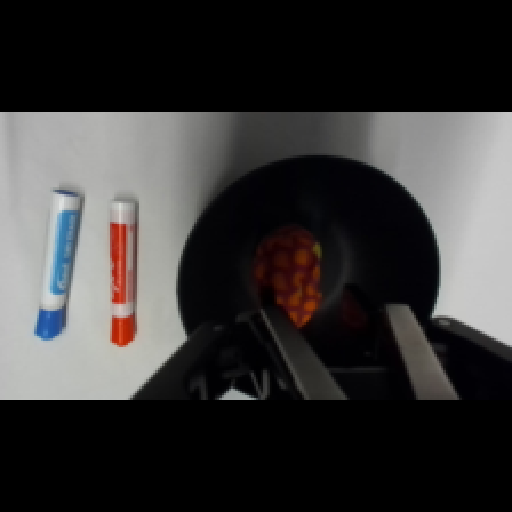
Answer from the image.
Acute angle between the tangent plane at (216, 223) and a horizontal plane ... 68 deg
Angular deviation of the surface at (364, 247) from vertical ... 40 deg
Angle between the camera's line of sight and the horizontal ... 76 deg
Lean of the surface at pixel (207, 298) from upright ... 26 deg
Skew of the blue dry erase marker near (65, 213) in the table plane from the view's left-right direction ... 73 deg
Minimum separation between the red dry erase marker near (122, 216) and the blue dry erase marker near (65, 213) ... 2.3 cm
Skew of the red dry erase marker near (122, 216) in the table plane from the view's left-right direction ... 84 deg
